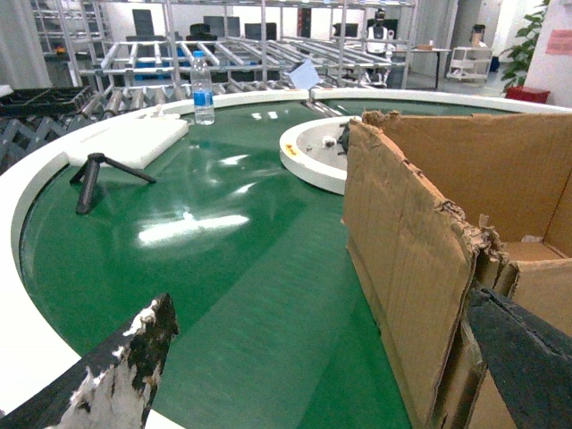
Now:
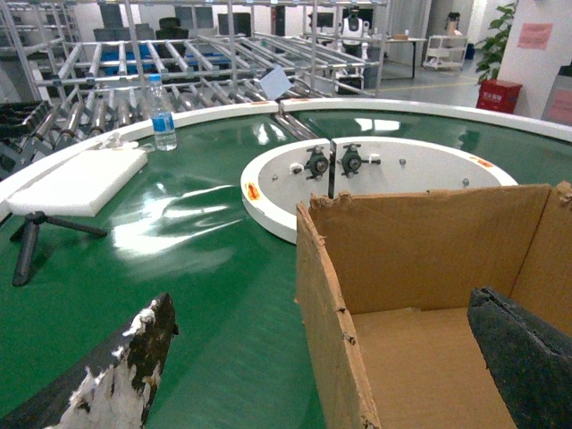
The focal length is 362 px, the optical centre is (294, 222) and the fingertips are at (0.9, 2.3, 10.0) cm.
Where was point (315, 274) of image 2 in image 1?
[371, 166]
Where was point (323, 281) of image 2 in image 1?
[386, 155]
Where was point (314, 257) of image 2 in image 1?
[371, 150]
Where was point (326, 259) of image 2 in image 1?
[387, 140]
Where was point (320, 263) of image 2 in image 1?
[380, 145]
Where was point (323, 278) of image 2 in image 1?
[386, 151]
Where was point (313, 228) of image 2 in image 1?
[369, 126]
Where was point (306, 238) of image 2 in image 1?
[361, 140]
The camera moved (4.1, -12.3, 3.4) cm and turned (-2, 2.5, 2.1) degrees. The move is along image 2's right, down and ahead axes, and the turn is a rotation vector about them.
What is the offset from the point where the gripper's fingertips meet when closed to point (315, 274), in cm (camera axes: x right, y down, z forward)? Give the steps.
Match in image 1: (371, 166)
Lens distortion: small
Corrected for the turn = (371, 166) rotated by (2, -2.5, -2.1) degrees = (353, 151)
Shift in y = 151 - 274 = -123 px
Pixels from centre = 151 - 222 = -71 px
Depth = (focal length * move down - pixels from centre * move ahead) / shift = (362 * (-12.3) - (-71) * 3.4) / (-123) = (-4452.6 - (-241.4)) / (-123) = -4211.2 / (-123) = 34.2 cm
Right of the camera = (x - centre x) * depth / focal length = (315 - 294) * 34.2 / 362 = 2.0 cm
Down from the camera = (y - centre y) * depth / focal length = (274 - 222) * 34.2 / 362 = 4.9 cm
From the fingertips = (right, down, depth) - fingertips = (2.0, 4.9, 34.2) - (0.9, 2.3, 10.0) = (1.1, 2.6, 24.2) cm
Between the fingers? no
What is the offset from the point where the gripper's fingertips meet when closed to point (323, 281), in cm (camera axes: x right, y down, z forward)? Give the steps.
Match in image 1: (386, 155)
Lens distortion: small
Corrected for the turn = (386, 155) rotated by (2, -2.5, -2.1) degrees = (367, 140)
Shift in y = 140 - 281 = -141 px
Pixels from centre = 140 - 222 = -82 px
Depth = (focal length * move down - pixels from centre * move ahead) / shift = (362 * (-12.3) - (-82) * 3.4) / (-141) = (-4452.6 - (-278.8)) / (-141) = -4173.8 / (-141) = 29.6 cm
Right of the camera = (x - centre x) * depth / focal length = (323 - 294) * 29.6 / 362 = 2.4 cm
Down from the camera = (y - centre y) * depth / focal length = (281 - 222) * 29.6 / 362 = 4.8 cm
From the fingertips = (right, down, depth) - fingertips = (2.4, 4.8, 29.6) - (0.9, 2.3, 10.0) = (1.5, 2.5, 19.6) cm
Between the fingers? no
